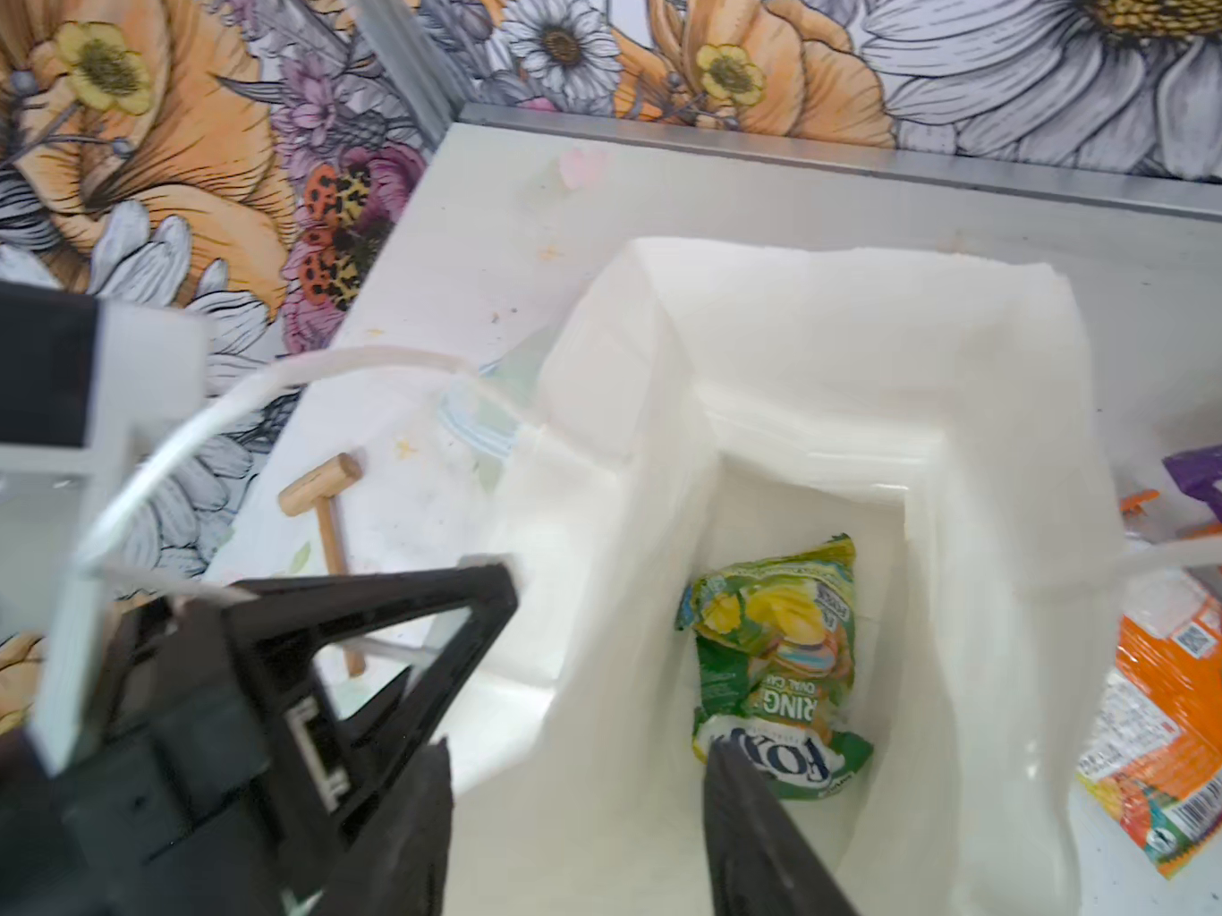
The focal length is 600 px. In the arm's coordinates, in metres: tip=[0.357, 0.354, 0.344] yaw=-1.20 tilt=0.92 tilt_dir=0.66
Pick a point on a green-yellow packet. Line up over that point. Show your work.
Green-yellow packet: pixel (776, 664)
Spot straight below the gripper: (755, 721)
Offset right in the picture: about 0.019 m
Offset up in the picture: about 0.029 m
Picture right, in the arm's axes = (cos(yaw), sin(yaw)) = (cos(-1.20), sin(-1.20)) = (0.362, -0.932)
Picture up, in the arm's axes = (-sin(yaw), cos(yaw)) = (0.932, 0.362)
Move = offset right * picture right + offset up * picture up = 0.019 * (0.362, -0.932) + 0.029 * (0.932, 0.362) = (0.034, -0.007) m
Goal = tip + move = (0.357, 0.354) + (0.034, -0.007) = (0.391, 0.347) m
Length of the move = sqrt(0.034^2 + (-0.007)^2) = 0.035 m
Already lined up (within 0.02 m)? 0.035 >= 0.02, so no
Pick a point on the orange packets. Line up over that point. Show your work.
Orange packets: pixel (1184, 702)
Spot straight below the gripper: (755, 721)
Offset right in the picture: about 0.203 m
Offset up in the picture: about 0.009 m
Picture right, in the arm's axes = (cos(yaw), sin(yaw)) = (cos(-1.20), sin(-1.20)) = (0.362, -0.932)
Picture up, in the arm's axes = (-sin(yaw), cos(yaw)) = (0.932, 0.362)
Move = offset right * picture right + offset up * picture up = 0.203 * (0.362, -0.932) + 0.009 * (0.932, 0.362) = (0.082, -0.186) m
Goal = tip + move = (0.357, 0.354) + (0.082, -0.186) = (0.439, 0.168) m
Length of the move = sqrt(0.082^2 + (-0.186)^2) = 0.203 m
Already lined up (within 0.02 m)? 0.203 >= 0.02, so no
